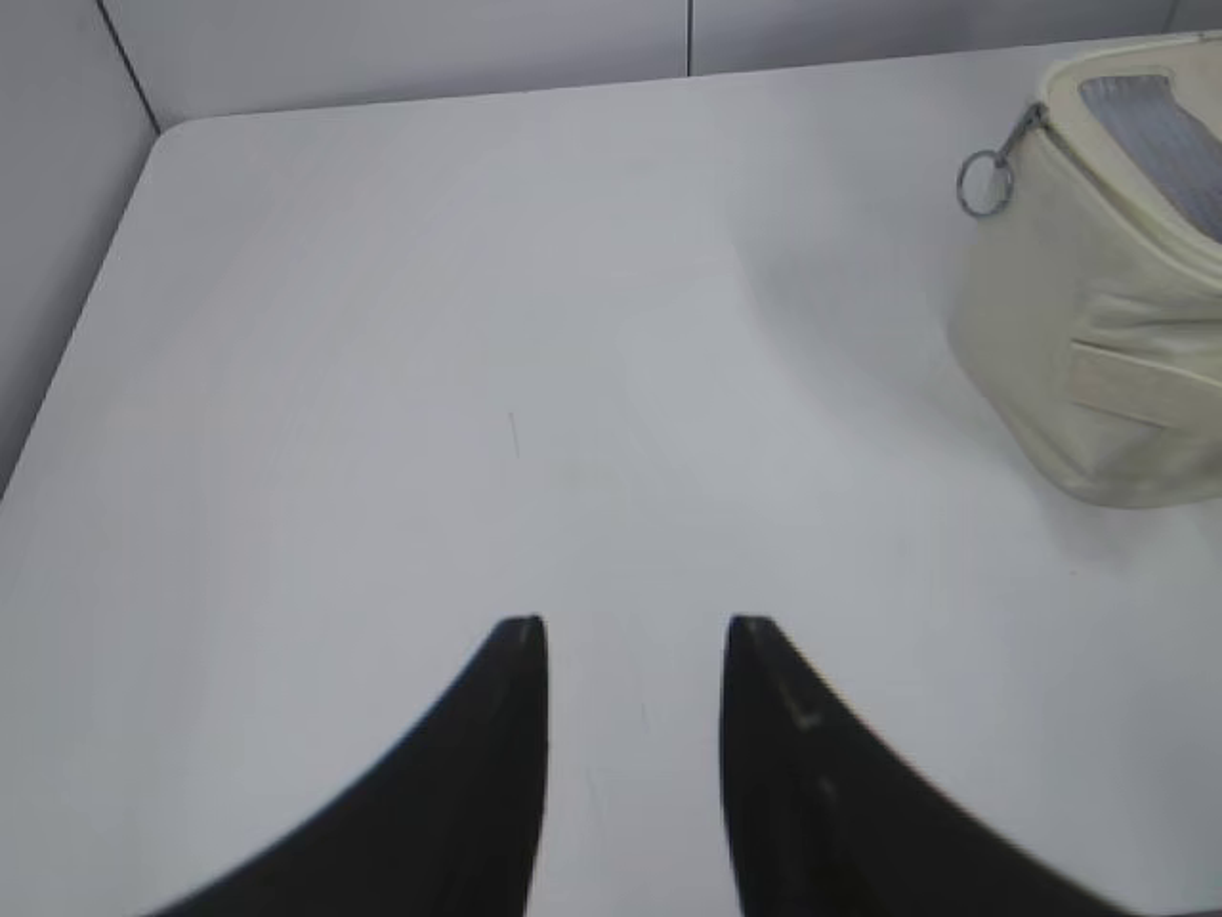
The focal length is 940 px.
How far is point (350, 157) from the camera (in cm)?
62.8
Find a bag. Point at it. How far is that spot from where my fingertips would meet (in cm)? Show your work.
Where the fingertips would meet: at (632, 704), depth ≈ 12.0 cm
Bag: at (1108, 327), depth ≈ 35.7 cm
Forward = object depth - fingertip depth = 35.7 - 12.0 = 23.7 cm
Right of the fingertips ≈ 18.4 cm
Down from the fingertips ≈ -7.3 cm
Distance = √(forward² + right² + down²) = √(23.7² + 18.4² + (-7.3)²) = 30.9 cm
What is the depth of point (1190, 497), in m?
0.41
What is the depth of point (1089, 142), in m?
0.35
